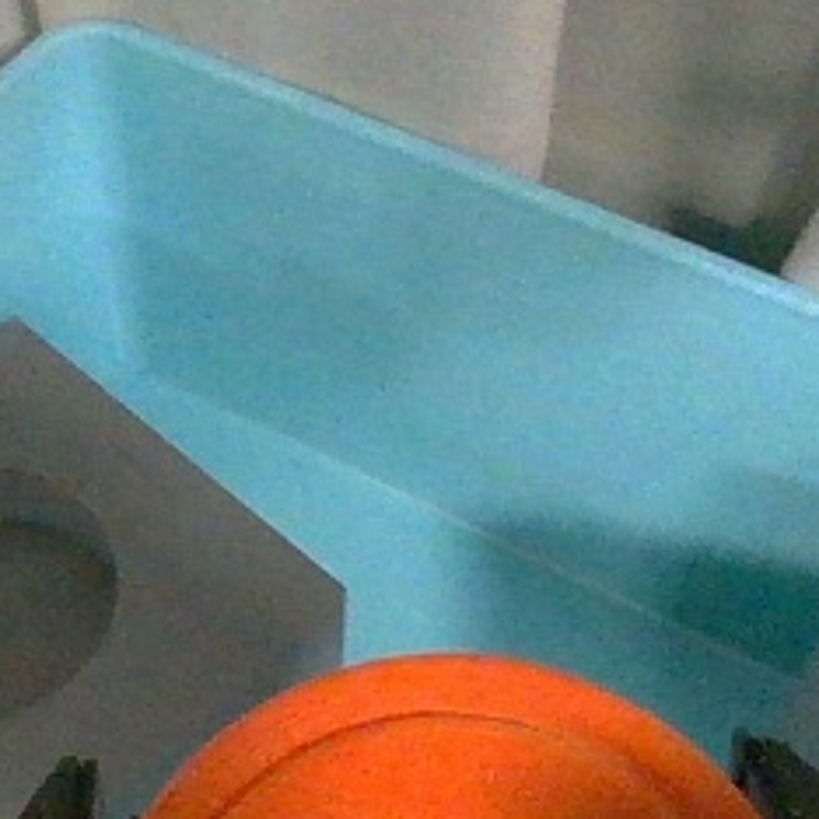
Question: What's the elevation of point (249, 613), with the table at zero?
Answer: 0.083 m

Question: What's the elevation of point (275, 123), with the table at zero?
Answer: 0.091 m

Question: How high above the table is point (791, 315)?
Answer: 0.092 m

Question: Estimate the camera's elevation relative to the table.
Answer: 0.274 m

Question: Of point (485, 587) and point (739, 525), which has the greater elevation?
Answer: point (739, 525)

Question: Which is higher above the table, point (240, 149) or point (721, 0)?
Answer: point (721, 0)

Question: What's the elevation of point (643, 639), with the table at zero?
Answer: 0.000 m

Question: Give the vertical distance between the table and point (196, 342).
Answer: 0.020 m

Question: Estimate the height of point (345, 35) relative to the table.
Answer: 0.107 m

